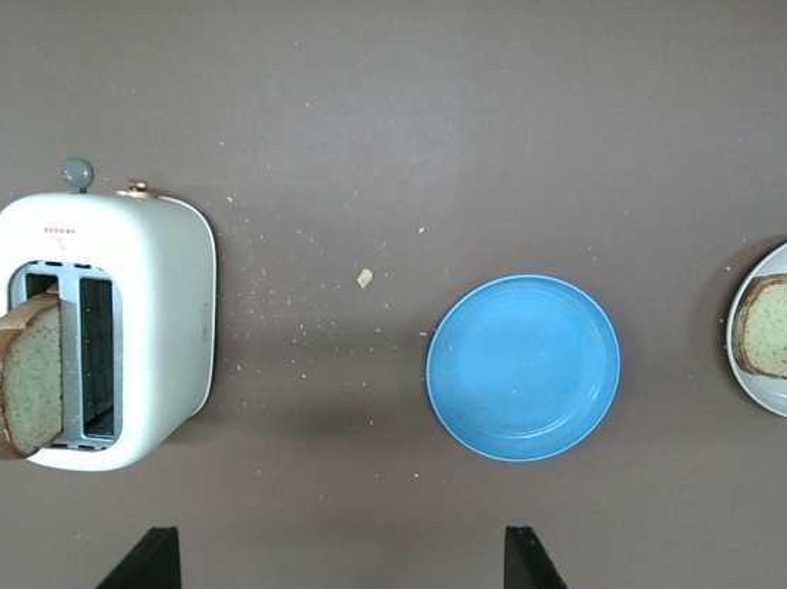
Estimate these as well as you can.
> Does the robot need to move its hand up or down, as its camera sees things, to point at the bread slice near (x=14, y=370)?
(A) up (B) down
A
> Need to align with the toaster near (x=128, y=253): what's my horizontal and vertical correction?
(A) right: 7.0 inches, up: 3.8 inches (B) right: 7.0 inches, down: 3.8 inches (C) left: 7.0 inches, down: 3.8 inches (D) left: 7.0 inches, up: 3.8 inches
D
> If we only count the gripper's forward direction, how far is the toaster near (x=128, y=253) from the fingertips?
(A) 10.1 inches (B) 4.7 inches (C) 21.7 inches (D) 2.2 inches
A
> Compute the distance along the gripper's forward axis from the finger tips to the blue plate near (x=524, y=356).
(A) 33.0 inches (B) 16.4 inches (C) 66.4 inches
B
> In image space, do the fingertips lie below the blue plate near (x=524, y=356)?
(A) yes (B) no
A
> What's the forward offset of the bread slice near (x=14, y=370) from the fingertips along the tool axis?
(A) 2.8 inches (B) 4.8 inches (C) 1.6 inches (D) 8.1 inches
D
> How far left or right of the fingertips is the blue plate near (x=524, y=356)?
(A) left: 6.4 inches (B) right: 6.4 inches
B
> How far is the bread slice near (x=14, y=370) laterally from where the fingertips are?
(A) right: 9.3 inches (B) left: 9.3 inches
B
